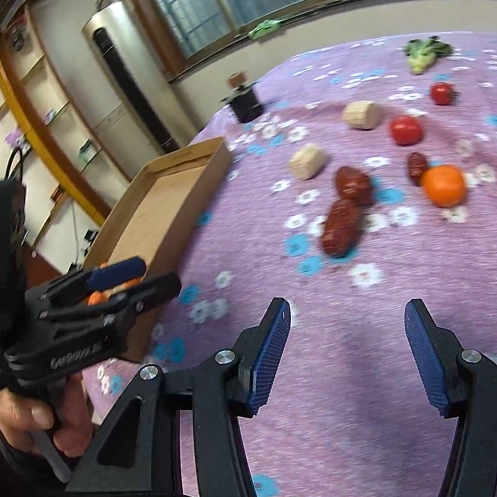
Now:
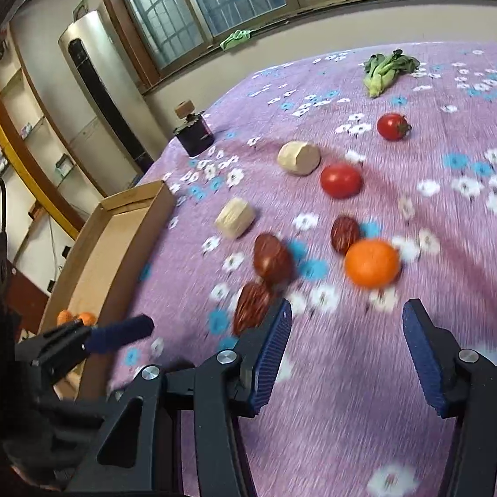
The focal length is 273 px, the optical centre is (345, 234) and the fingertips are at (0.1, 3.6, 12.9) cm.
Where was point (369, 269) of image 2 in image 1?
[446, 185]
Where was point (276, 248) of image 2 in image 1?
[359, 174]
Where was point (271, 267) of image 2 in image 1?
[357, 189]
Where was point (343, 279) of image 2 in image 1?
[419, 200]
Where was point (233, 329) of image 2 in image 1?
[321, 242]
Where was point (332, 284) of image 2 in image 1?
[409, 205]
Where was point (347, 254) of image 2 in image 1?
[422, 178]
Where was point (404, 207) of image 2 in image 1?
[461, 149]
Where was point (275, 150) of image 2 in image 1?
[336, 111]
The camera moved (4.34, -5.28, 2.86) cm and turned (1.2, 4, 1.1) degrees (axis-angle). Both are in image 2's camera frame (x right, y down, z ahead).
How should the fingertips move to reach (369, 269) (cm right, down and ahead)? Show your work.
Same point in image 1: (446, 185)
Lens distortion: small
With the camera's turn undone = (446, 185) rotated by (-1.2, -4, -1.1) degrees = (424, 190)
Shift in y = 190 - 269 = -79 px
Pixels from centre = 190 - 234 = -44 px
Depth = (focal length * move down - pixels from centre * move ahead) / shift = (273 * (-5.28) - (-44) * 2.86) / (-79) = (-1441.44 - (-125.84)) / (-79) = -1315.6 / (-79) = 16.7 cm
Right of the camera = (x - centre x) * depth / focal length = (369 - 345) * 16.7 / 273 = 1.5 cm
Down from the camera = (y - centre y) * depth / focal length = (269 - 234) * 16.7 / 273 = 2.1 cm
From the fingertips = (right, down, depth) - fingertips = (1.5, 2.1, 16.7) - (0.1, 3.6, 12.9) = (1.4, -1.5, 3.8) cm
Between the fingers? no
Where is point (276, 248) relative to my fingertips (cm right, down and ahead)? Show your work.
Same point in image 1: (359, 174)
Lens distortion: small
With the camera's turn undone = (359, 174) rotated by (-1.2, -4, -1.1) degrees = (339, 180)
Shift in y = 180 - 248 = -68 px
Pixels from centre = 180 - 234 = -54 px
Depth = (focal length * move down - pixels from centre * move ahead) / shift = (273 * (-5.28) - (-54) * 2.86) / (-68) = (-1441.44 - (-154.44)) / (-68) = -1287 / (-68) = 18.9 cm
Right of the camera ≈ -5.0 cm
Down from the camera ≈ 1.0 cm
From the fingertips = (right, down, depth) - fingertips = (-5.0, 1.0, 18.9) - (0.1, 3.6, 12.9) = (-5.1, -2.6, 6.0) cm
Between the fingers? no
